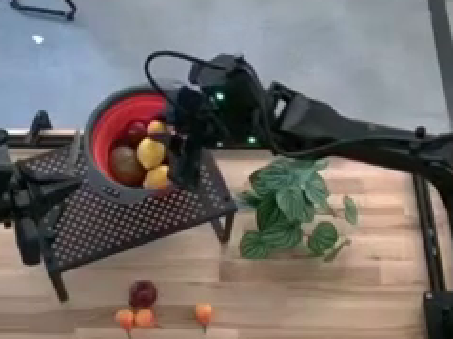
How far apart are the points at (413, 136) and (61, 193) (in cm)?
43.4
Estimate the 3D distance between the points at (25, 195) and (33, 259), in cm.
7.9
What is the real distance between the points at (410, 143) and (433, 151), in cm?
2.8
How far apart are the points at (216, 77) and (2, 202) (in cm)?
30.6
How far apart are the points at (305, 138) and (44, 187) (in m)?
0.330
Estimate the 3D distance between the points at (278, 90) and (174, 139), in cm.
17.1
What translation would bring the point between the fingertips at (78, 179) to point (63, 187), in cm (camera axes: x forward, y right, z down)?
-1.8, -1.6, 1.1
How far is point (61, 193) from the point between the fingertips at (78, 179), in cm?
2.9
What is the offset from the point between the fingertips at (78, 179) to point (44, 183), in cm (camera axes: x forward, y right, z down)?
-1.4, -4.1, 0.6
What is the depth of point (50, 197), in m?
0.759
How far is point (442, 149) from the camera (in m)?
0.700
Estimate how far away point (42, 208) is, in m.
0.761
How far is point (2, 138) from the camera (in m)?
0.760
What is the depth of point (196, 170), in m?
0.885
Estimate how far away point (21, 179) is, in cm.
75.0
